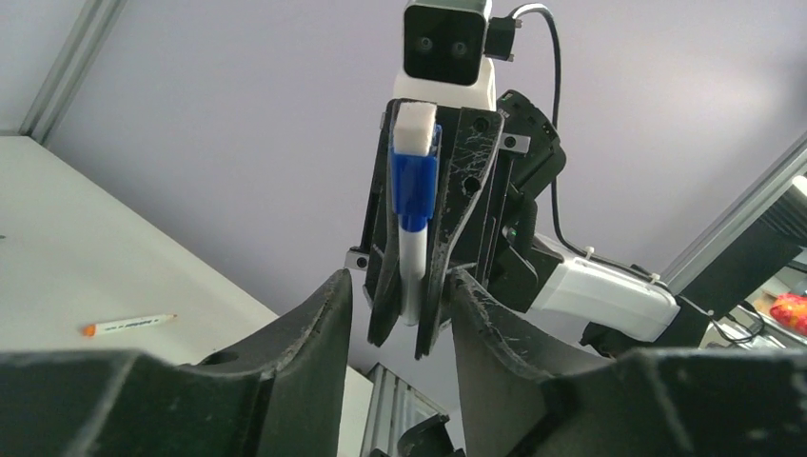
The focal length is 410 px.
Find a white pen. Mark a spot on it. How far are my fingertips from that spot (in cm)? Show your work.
Where the fingertips would meet: pixel (401, 279), depth ≈ 14.9 cm
White pen: pixel (96, 328), depth ≈ 45.1 cm
Ahead = object depth − fingertip depth = 45.1 − 14.9 = 30.2 cm
Right of the fingertips ≈ -34.3 cm
Down from the fingertips ≈ 9.2 cm
Total distance = √(ahead² + right² + down²) = √(30.2² + (-34.3)² + 9.2²) = 46.6 cm
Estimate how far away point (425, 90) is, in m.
0.22
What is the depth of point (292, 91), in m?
0.69
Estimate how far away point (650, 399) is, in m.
0.03
